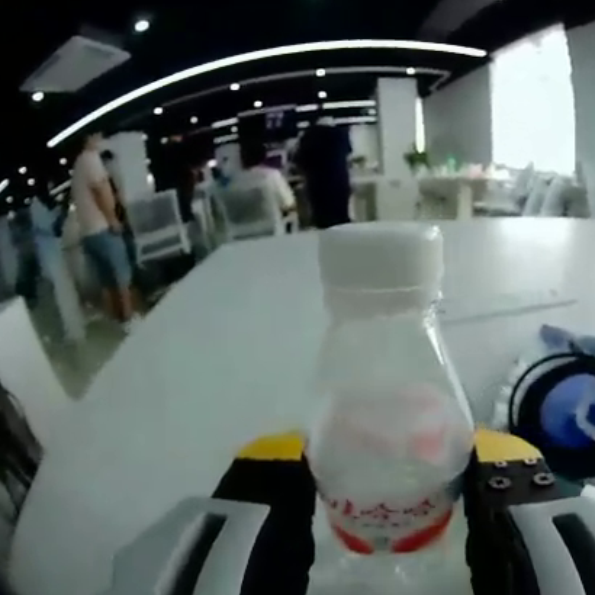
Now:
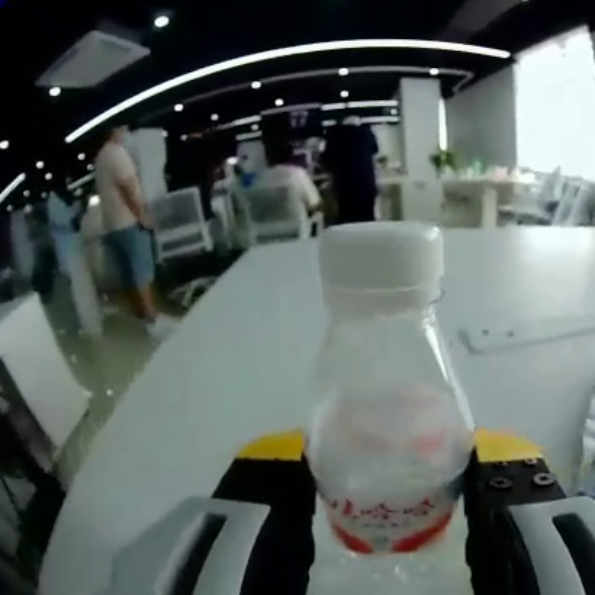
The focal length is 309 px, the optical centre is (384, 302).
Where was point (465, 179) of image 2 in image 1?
[440, 176]
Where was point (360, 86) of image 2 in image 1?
[337, 86]
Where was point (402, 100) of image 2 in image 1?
[379, 100]
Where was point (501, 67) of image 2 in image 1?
[477, 66]
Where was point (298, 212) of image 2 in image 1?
[273, 213]
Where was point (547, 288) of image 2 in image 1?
[494, 272]
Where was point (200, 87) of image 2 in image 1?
[181, 90]
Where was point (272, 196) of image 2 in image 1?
[247, 198]
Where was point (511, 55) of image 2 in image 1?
[487, 54]
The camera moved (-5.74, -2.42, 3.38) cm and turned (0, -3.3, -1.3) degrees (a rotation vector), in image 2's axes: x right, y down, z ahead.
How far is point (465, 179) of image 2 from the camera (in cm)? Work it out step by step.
Match in image 1: (440, 176)
Lens distortion: too large to triangulate
Estimated depth: about 306.0 cm
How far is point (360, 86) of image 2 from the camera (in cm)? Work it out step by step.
Match in image 1: (337, 86)
Lens distortion: too large to triangulate
Estimated depth: about 493.7 cm
